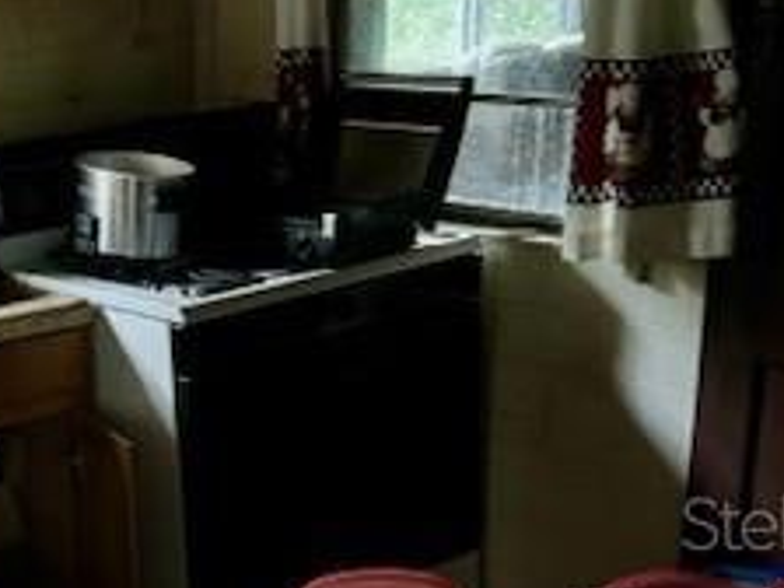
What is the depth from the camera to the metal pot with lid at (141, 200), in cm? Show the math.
Edges: (74, 180), (194, 180)
Real span across the line of sight ≈ 23.3 cm
Span in the image = 194 - 74 = 120 px
Focal length ≈ 1520 px
Depth = focal length * real span / span in the image = 1520 * 23.3 / 120 = 295.1 cm
